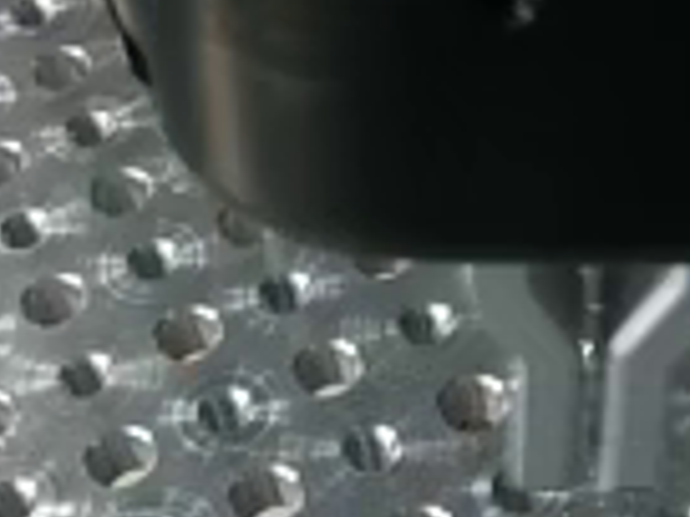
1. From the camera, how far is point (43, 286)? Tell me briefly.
By my estimate, point (43, 286) is 21.7 cm from the camera.
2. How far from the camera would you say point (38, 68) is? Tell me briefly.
The depth of point (38, 68) is 24.4 cm.
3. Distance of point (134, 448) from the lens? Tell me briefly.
Point (134, 448) appears at a camera distance of 19.9 cm.
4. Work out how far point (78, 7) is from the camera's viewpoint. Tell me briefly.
The z-distance from the camera to point (78, 7) is 25.1 cm.
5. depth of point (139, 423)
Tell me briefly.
Point (139, 423) is at a depth of 19.9 cm.
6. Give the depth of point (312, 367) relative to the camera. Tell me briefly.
The camera is separated from point (312, 367) by 20.3 cm.
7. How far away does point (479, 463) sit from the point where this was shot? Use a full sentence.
In this image, the depth of point (479, 463) is roughly 18.9 cm.
